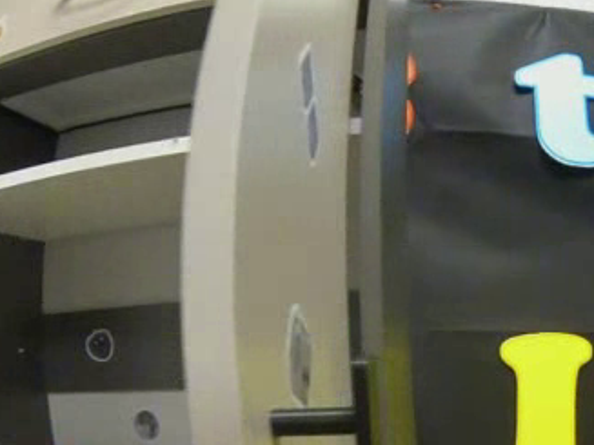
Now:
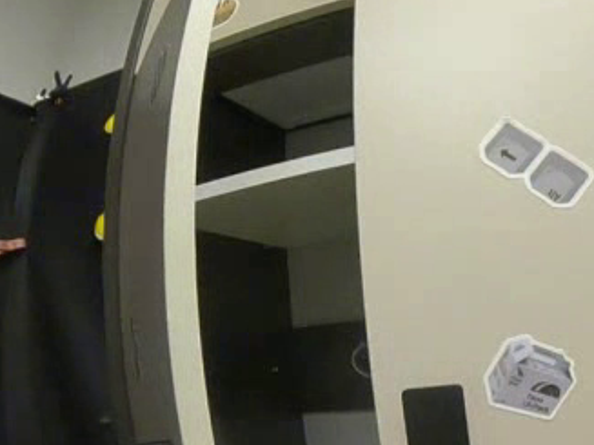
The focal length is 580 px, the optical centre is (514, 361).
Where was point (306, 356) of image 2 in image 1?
[46, 341]
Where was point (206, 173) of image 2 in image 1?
out of view
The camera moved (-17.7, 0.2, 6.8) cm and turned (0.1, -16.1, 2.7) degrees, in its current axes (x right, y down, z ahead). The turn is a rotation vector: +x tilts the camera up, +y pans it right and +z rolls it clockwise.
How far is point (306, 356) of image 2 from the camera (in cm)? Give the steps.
Match in image 1: (46, 341)
Lens distortion: too large to triangulate
Depth by eye ≈ 68.7 cm
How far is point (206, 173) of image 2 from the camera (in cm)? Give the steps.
Match in image 1: out of view, so can't triangulate
Depth by eye ≈ 48.3 cm
